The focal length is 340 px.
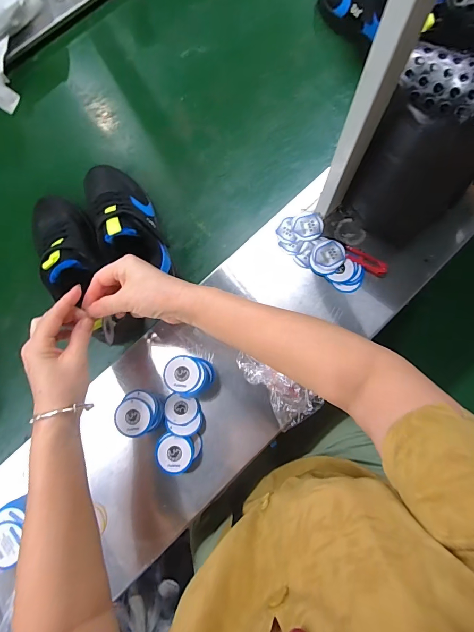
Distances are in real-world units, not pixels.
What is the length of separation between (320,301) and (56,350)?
0.498 meters

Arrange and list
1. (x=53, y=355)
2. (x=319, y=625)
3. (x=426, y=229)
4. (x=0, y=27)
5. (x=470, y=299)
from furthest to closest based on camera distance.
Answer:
(x=470, y=299) → (x=0, y=27) → (x=426, y=229) → (x=53, y=355) → (x=319, y=625)

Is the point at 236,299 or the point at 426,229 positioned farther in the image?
the point at 426,229

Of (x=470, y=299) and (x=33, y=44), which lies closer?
(x=33, y=44)

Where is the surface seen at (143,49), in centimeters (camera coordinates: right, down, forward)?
(-17.8, -51.1, 65.6)

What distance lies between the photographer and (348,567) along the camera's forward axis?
231 millimetres

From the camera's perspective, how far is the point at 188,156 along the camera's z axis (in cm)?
61.3

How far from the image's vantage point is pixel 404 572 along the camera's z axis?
0.668ft

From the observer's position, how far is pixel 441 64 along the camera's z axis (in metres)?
0.349

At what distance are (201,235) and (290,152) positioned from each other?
222 mm

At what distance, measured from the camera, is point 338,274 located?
519mm

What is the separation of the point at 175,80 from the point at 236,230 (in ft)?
1.065

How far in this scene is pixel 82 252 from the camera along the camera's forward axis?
465 mm

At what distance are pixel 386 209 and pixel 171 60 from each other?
1.617 ft

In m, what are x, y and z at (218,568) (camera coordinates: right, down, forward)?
(-0.017, 0.223, 0.303)

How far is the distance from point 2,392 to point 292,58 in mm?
768

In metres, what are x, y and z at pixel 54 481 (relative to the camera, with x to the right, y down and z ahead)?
(-0.176, 0.160, 0.330)

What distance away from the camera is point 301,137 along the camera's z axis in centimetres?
61.3

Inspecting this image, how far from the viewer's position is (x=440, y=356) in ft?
4.700

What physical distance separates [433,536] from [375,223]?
0.445 m

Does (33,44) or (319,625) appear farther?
(33,44)

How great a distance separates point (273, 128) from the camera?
624 mm

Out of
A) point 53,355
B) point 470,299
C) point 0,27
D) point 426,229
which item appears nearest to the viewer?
point 53,355
